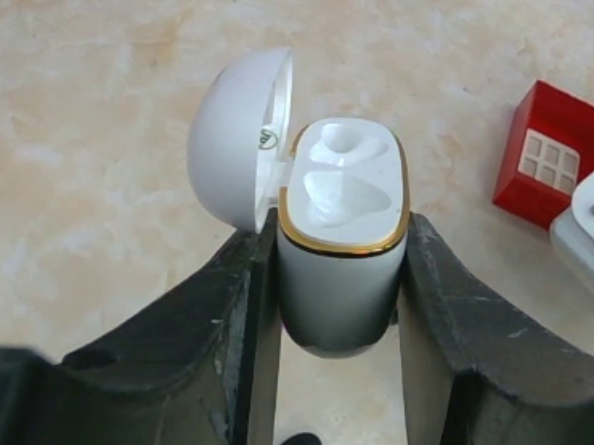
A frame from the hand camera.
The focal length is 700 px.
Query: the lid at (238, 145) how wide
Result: approx. 1.8 centimeters
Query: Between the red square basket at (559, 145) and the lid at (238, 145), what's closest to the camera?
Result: the lid
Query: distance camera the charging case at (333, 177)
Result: approx. 12.1 centimeters
